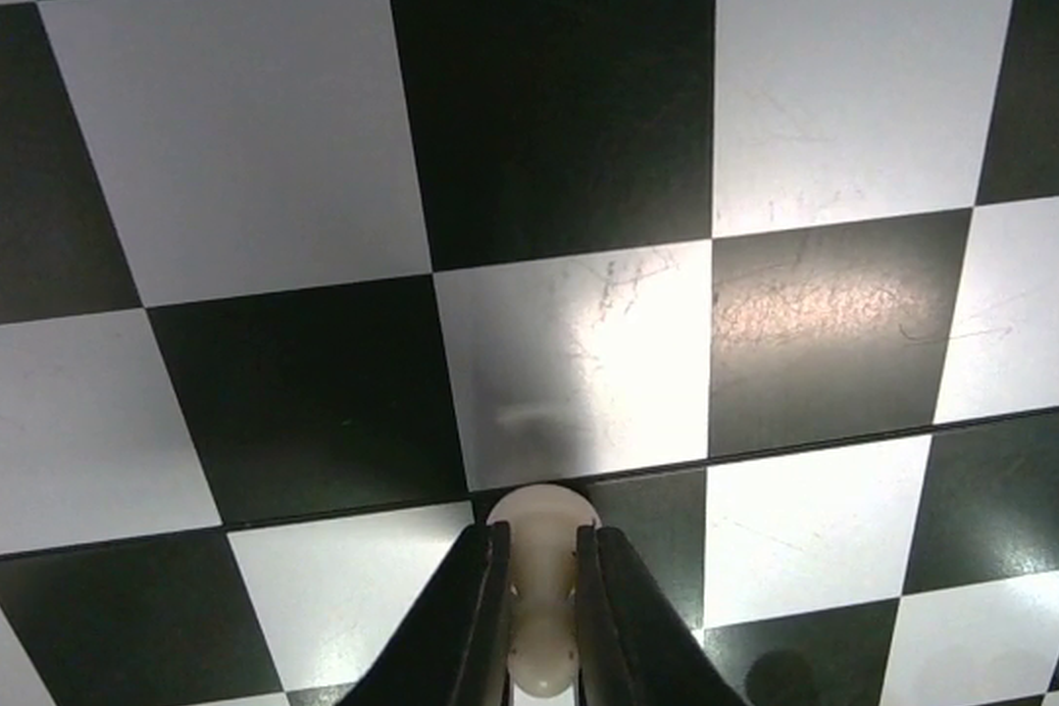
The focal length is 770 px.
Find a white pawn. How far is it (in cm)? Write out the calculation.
Location: (544, 516)
Edge pixels: (539, 484), (566, 688)
Size in the image = sqrt((566 - 539)^2 + (688 - 484)^2) = 206 px
True size ≈ 2.4 cm
Depth = focal length * true size / size in the image = 770 * 2.4 / 206 = 9.0 cm
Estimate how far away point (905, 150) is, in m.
0.08
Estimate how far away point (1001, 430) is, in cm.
10.5
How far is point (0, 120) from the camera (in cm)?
7.3
